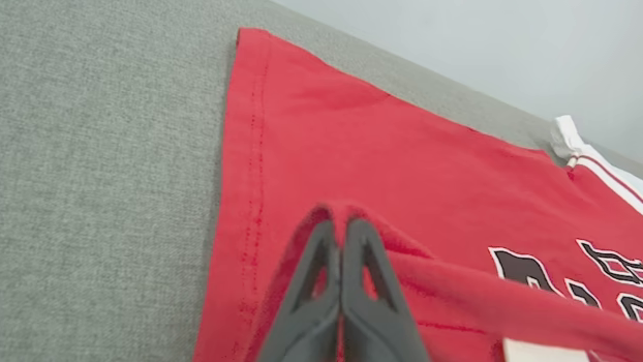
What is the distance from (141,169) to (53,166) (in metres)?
0.029

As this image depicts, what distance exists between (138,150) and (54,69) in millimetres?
49

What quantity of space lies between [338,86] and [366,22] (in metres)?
0.267

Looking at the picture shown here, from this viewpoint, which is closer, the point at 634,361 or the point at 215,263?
the point at 634,361

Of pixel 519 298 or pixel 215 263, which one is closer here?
pixel 519 298

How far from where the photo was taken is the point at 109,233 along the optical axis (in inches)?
6.52

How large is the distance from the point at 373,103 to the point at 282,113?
0.243ft

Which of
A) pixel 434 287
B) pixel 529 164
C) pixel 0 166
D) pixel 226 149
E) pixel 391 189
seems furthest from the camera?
pixel 529 164

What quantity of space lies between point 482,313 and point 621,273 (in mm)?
234

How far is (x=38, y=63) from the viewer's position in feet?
0.656

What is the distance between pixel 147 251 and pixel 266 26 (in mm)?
193

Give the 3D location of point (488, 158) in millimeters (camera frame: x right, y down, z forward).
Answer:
(109, -15, 323)

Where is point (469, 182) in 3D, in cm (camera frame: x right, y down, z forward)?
(8.8, 0.1, 29.5)

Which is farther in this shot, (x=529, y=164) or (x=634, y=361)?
(x=529, y=164)

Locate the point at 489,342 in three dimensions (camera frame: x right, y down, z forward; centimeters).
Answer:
(4.2, 4.0, 12.3)

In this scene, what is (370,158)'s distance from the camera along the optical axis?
263mm

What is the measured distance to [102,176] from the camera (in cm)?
17.8

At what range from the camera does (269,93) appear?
0.253 m

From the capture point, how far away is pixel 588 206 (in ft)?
1.133

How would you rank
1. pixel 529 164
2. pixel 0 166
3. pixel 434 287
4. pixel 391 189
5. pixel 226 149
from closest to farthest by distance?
pixel 434 287 → pixel 0 166 → pixel 226 149 → pixel 391 189 → pixel 529 164

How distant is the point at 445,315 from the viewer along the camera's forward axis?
12.1 cm

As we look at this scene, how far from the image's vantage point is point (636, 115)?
0.717 meters

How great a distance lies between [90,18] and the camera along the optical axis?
0.236 meters
